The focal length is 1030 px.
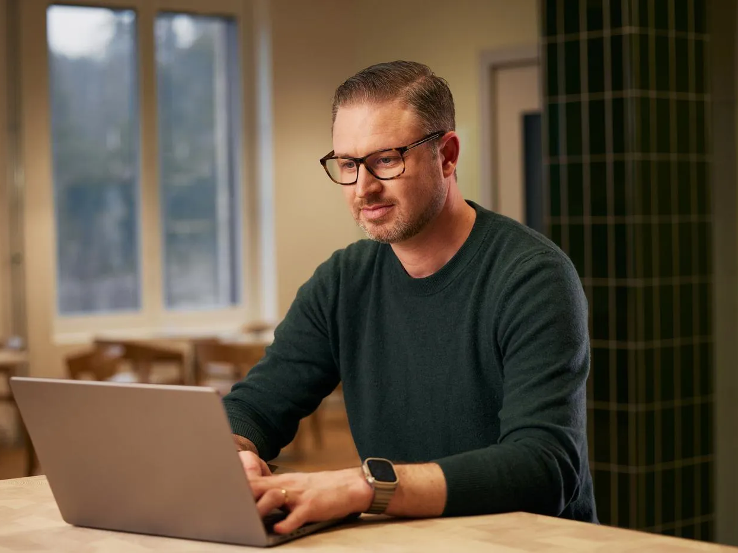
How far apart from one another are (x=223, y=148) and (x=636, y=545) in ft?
24.0

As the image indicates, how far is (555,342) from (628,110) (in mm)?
2496

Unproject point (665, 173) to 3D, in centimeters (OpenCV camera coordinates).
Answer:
(113, -39, 396)

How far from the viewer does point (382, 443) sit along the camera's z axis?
6.33ft

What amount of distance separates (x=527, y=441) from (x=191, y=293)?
685cm

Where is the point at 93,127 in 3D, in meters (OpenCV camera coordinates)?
(-2.05, -1.11, 7.64)

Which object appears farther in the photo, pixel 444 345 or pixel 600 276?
pixel 600 276

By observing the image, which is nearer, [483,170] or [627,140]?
[627,140]

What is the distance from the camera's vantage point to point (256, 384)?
1939 millimetres

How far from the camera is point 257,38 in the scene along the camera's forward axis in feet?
27.0

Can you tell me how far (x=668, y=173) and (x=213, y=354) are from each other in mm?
3179

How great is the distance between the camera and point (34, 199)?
7.16m

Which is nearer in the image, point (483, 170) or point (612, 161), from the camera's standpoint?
point (612, 161)

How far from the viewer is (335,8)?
8.05 m

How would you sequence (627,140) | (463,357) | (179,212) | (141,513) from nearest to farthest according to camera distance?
1. (141,513)
2. (463,357)
3. (627,140)
4. (179,212)

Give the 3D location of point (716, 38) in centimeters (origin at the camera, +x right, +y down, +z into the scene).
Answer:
(138, -94, 411)

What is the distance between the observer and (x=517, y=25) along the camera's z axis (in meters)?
6.65

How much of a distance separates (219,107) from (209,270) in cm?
132

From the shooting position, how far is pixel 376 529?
1362 mm

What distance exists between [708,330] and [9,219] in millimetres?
4853

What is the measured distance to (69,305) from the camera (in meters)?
7.54

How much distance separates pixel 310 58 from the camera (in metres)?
8.11

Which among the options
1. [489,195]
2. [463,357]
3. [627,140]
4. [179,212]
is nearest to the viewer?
[463,357]
